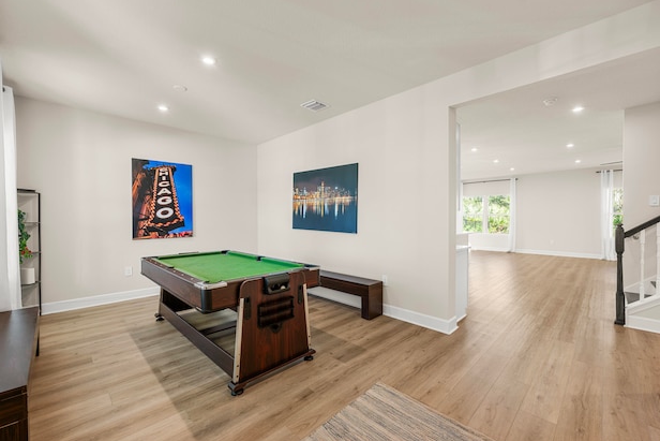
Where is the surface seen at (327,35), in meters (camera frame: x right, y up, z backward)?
(-0.02, 1.51, -2.33)

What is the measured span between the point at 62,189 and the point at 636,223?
24.3ft

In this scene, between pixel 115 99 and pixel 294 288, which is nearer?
pixel 294 288

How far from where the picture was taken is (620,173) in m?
7.59

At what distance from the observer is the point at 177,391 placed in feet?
6.84

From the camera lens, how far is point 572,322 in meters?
3.30

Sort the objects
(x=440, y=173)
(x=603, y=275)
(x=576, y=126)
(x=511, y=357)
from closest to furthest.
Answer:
1. (x=511, y=357)
2. (x=440, y=173)
3. (x=576, y=126)
4. (x=603, y=275)

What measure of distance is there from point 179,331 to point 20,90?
131 inches

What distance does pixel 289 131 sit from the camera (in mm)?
4905

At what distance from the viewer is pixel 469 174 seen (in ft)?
29.9

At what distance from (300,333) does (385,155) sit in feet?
7.52

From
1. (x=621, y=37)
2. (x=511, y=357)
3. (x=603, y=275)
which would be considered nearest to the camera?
(x=621, y=37)

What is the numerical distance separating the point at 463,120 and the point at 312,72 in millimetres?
2394

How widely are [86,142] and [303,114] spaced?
299 centimetres

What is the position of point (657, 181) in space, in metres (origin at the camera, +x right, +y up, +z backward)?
(4.03, 0.48, -3.45)

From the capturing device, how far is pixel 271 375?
2267 mm

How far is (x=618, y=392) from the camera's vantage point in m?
2.00

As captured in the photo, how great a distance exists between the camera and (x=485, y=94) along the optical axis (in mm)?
2681

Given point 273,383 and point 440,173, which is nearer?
point 273,383

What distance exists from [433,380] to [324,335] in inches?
46.5

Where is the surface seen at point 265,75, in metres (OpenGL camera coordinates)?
(-0.67, 1.51, -2.97)

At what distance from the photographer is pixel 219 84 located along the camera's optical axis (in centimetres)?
315

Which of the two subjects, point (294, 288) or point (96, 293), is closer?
point (294, 288)
